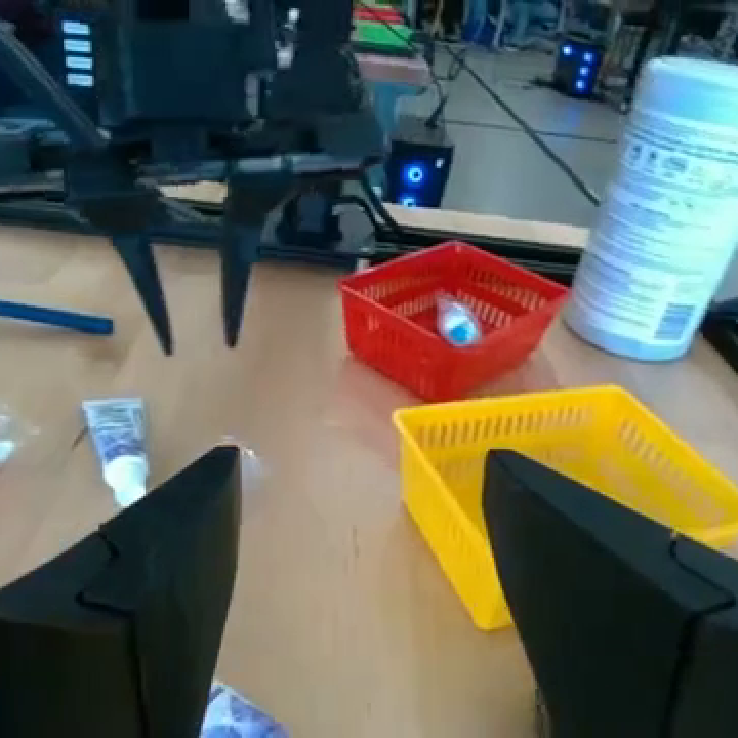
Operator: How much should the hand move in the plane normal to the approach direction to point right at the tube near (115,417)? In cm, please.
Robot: left by 12.5 cm, down by 11.2 cm
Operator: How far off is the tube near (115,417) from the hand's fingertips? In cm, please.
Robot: approx 31.5 cm
